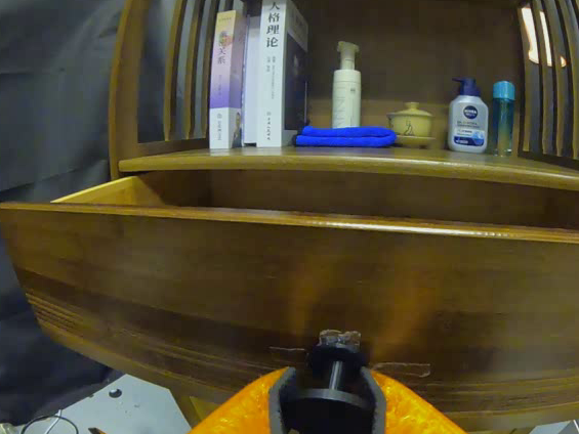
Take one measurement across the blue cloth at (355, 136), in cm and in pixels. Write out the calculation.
Actual span ≈ 13.6 cm
Edges: (296, 136), (396, 136)
Span in pixels = 396 - 296 = 100 px
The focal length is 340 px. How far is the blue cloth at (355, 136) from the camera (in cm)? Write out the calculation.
Distance from the camera = focal length · actual span / span in pixels = 340 · 13.6 / 100 = 46.2 cm
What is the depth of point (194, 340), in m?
0.160
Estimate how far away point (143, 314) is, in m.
0.160
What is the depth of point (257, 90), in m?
0.399
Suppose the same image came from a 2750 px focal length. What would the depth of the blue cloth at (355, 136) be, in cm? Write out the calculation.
Distance from the camera = focal length · actual span / span in pixels = 2750 · 13.6 / 100 = 374.0 cm
